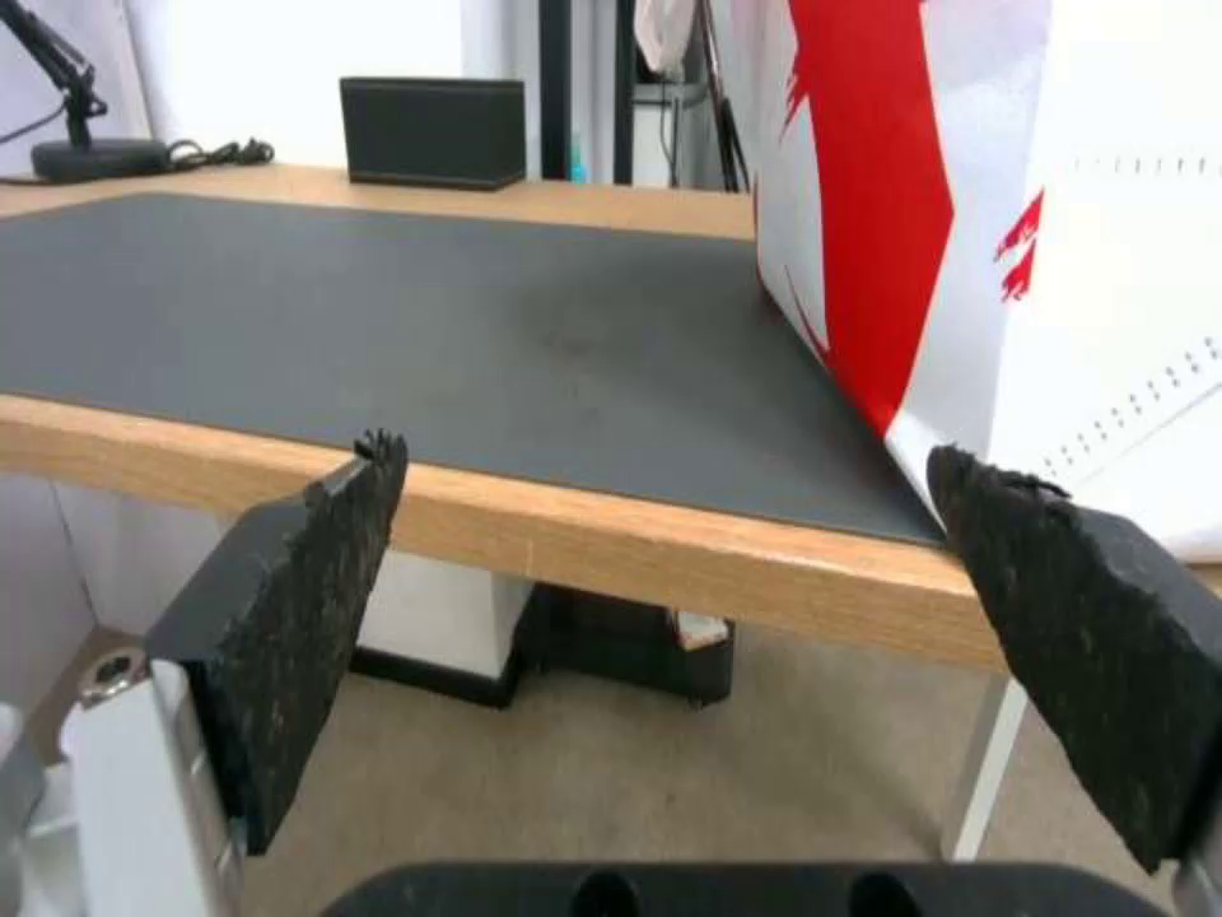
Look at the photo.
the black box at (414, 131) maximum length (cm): 22.2
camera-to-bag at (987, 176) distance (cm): 17.0
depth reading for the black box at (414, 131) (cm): 75.5
